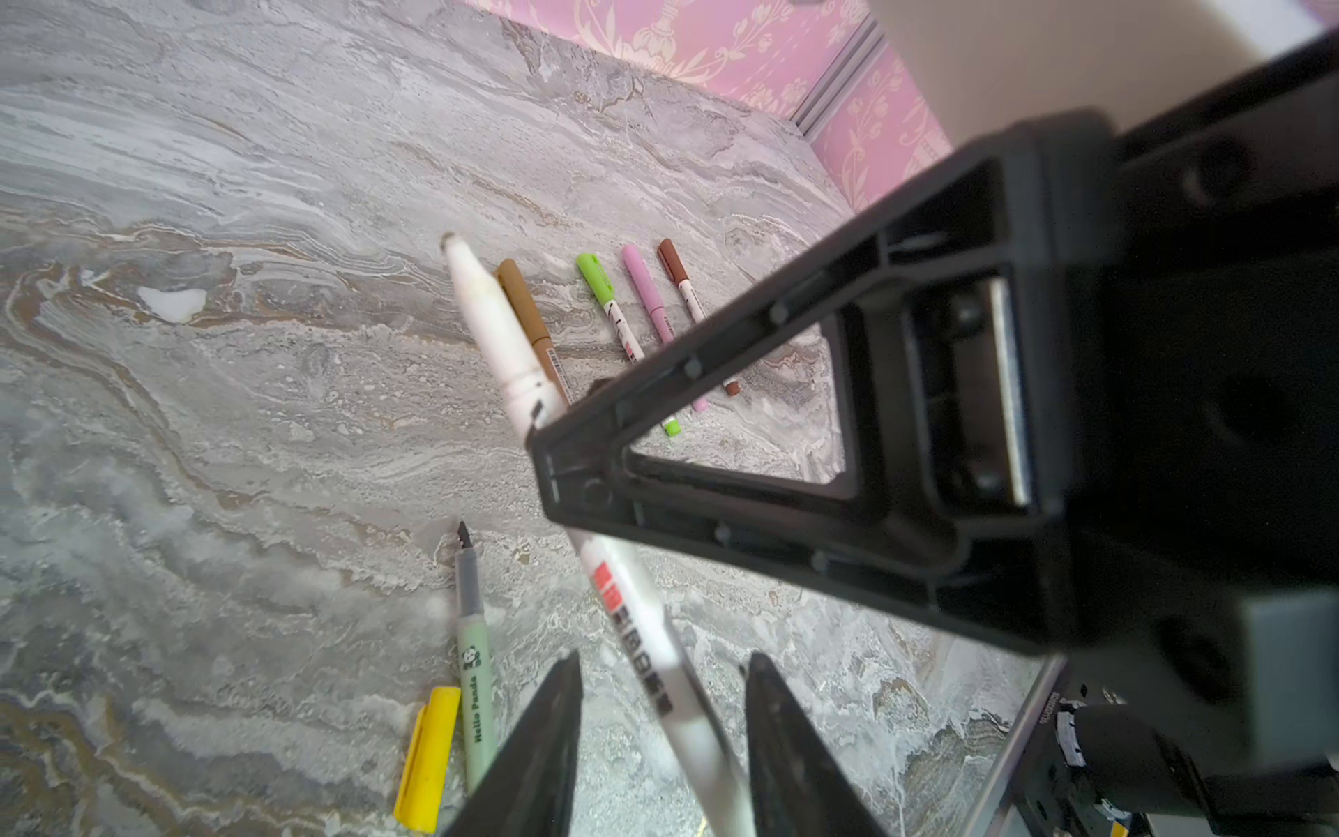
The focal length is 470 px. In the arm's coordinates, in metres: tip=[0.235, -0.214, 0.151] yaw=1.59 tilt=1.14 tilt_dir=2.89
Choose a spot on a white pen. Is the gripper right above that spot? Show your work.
White pen: pixel (611, 565)
Going straight down, the gripper lands at: (660, 682)
Gap right in the picture ≈ -0.015 m
Gap up in the picture ≈ 0.018 m
Picture right, in the arm's axes = (cos(yaw), sin(yaw)) = (cos(1.59), sin(1.59)) = (-0.019, 1.000)
Picture up, in the arm's axes = (-sin(yaw), cos(yaw)) = (-1.000, -0.019)
Move = gap right * picture right + gap up * picture up = -0.015 * (-0.019, 1.000) + 0.018 * (-1.000, -0.019) = (-0.018, -0.015) m
Goal = tip + move = (0.235, -0.214) + (-0.018, -0.015) = (0.217, -0.229) m
Length of the move = sqrt((-0.018)^2 + (-0.015)^2) = 0.023 m
Lined up (within 0.02 m)? 0.023 >= 0.02, so no
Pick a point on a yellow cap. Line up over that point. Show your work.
Yellow cap: pixel (434, 727)
Going straight down, the gripper lands at: (660, 682)
Gap right in the picture ≈ -0.020 m
Gap up in the picture ≈ -0.003 m
Picture right, in the arm's axes = (cos(yaw), sin(yaw)) = (cos(1.59), sin(1.59)) = (-0.019, 1.000)
Picture up, in the arm's axes = (-sin(yaw), cos(yaw)) = (-1.000, -0.019)
Move = gap right * picture right + gap up * picture up = -0.020 * (-0.019, 1.000) + (-0.003) * (-1.000, -0.019) = (0.003, -0.020) m
Goal = tip + move = (0.235, -0.214) + (0.003, -0.020) = (0.238, -0.234) m
Length of the move = sqrt(0.003^2 + (-0.020)^2) = 0.02022 m
Lined up before the move (within 0.02 m)? 0.02022 >= 0.02, so no
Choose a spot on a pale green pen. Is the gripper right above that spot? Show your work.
Pale green pen: pixel (471, 629)
Going straight down, the gripper lands at: (660, 682)
Gap right in the picture ≈ -0.014 m
Gap up in the picture ≈ 0.030 m
Picture right, in the arm's axes = (cos(yaw), sin(yaw)) = (cos(1.59), sin(1.59)) = (-0.019, 1.000)
Picture up, in the arm's axes = (-sin(yaw), cos(yaw)) = (-1.000, -0.019)
Move = gap right * picture right + gap up * picture up = -0.014 * (-0.019, 1.000) + 0.030 * (-1.000, -0.019) = (-0.030, -0.015) m
Goal = tip + move = (0.235, -0.214) + (-0.030, -0.015) = (0.205, -0.229) m
Length of the move = sqrt((-0.030)^2 + (-0.015)^2) = 0.034 m
Lined up (within 0.02 m)? 0.034 >= 0.02, so no
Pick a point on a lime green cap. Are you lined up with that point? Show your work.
Lime green cap: pixel (588, 259)
Going straight down, the gripper lands at: (660, 682)
Gap right in the picture ≈ 0.016 m (measured in the arm's xy plane; from this camera angle, the point appears left of the landing spot)
Gap up in the picture ≈ 0.265 m
Picture right, in the arm's axes = (cos(yaw), sin(yaw)) = (cos(1.59), sin(1.59)) = (-0.019, 1.000)
Picture up, in the arm's axes = (-sin(yaw), cos(yaw)) = (-1.000, -0.019)
Move = gap right * picture right + gap up * picture up = 0.016 * (-0.019, 1.000) + 0.265 * (-1.000, -0.019) = (-0.265, 0.011) m
Goal = tip + move = (0.235, -0.214) + (-0.265, 0.011) = (-0.030, -0.203) m
Length of the move = sqrt((-0.265)^2 + 0.011^2) = 0.265 m
Lined up (within 0.02 m)? 0.265 >= 0.02, so no
